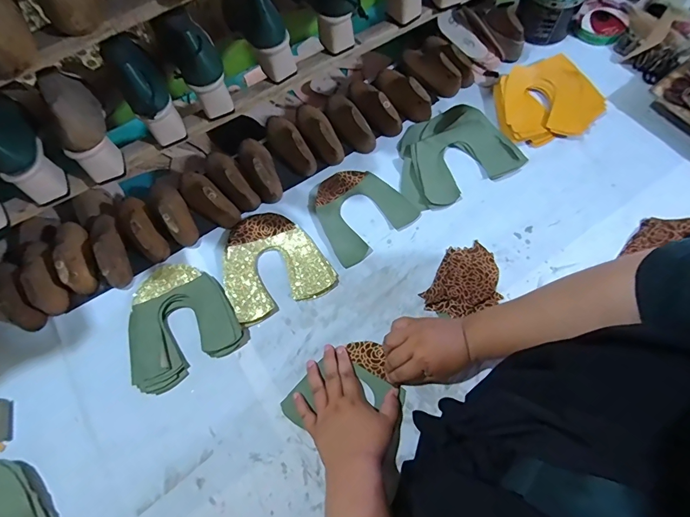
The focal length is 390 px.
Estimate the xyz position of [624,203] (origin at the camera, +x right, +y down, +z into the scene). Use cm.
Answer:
(45.8, -9.0, 63.7)

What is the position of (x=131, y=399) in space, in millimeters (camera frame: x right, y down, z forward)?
(-308, 204, 561)

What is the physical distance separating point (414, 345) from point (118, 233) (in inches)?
20.13

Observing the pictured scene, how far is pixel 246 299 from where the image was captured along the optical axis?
1.977ft

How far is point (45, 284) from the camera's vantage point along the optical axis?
599 mm

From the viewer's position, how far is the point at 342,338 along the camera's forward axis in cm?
58.5

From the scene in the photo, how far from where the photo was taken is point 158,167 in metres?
0.863

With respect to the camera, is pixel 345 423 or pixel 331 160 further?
pixel 331 160

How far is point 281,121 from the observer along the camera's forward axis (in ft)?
2.297

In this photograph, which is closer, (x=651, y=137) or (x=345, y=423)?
(x=345, y=423)

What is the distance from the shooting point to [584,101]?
2.253 feet

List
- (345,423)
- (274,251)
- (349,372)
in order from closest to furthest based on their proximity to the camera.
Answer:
(345,423), (349,372), (274,251)

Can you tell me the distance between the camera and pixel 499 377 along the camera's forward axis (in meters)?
0.356

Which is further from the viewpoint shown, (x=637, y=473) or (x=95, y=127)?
(x=95, y=127)

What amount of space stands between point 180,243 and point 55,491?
0.378 meters

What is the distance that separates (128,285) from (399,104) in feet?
1.832

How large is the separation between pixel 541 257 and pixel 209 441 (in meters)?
0.568

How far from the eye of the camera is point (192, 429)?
1.797 ft

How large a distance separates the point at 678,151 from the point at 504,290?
15.83 inches

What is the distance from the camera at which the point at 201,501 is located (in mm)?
518

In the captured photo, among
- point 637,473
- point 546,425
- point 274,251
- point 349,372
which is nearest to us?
point 637,473

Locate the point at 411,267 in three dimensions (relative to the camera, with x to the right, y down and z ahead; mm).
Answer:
(106, 14, 616)

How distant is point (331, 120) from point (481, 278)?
380 mm
